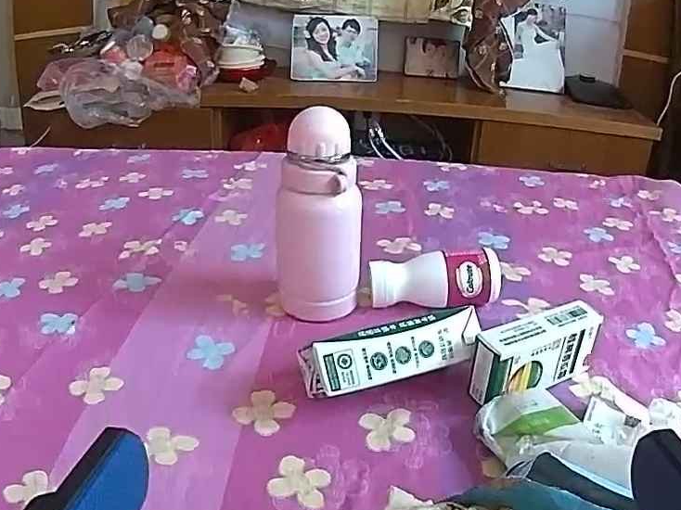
Which direction, left or right as seen by the camera, moves the pink flask horizontally farther from the small white bottle at 435,280?
Options: right | left

left

Suppose something hits the small white bottle at 435,280 on the side opposite the pink flask. Does the small white bottle at 435,280 move right or left in the image?
Options: right | left

left

